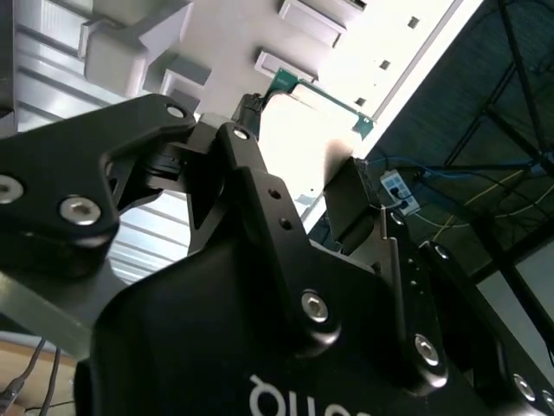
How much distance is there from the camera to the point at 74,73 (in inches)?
12.86

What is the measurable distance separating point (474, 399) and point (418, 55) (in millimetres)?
301

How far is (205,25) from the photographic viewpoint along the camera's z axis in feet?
0.955

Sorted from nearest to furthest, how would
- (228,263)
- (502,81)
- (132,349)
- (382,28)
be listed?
(132,349) → (228,263) → (382,28) → (502,81)

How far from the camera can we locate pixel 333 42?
0.937ft

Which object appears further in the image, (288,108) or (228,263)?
(288,108)

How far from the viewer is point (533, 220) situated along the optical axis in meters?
1.442

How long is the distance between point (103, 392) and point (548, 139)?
156.6 centimetres

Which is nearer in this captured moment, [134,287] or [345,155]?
[134,287]

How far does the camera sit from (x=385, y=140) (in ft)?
4.085

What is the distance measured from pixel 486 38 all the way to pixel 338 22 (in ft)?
3.272

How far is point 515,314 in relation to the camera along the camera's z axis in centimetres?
142.7

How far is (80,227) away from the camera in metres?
0.061

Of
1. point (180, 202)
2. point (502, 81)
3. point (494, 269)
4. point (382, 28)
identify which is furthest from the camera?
point (494, 269)

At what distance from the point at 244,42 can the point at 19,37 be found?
0.674 feet

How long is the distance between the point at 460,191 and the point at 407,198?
8.12 inches

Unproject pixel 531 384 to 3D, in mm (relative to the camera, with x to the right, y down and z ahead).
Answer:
(66, 46, 88)

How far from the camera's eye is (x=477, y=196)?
1365mm

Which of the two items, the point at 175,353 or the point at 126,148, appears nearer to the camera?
the point at 175,353

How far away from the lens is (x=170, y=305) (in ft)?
0.204

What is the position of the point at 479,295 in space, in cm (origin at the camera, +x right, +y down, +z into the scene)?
(6.7, 2.9, 11.2)

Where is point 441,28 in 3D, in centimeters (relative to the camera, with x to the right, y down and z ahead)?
(14.3, -15.3, 29.0)

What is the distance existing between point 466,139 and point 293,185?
1.264m
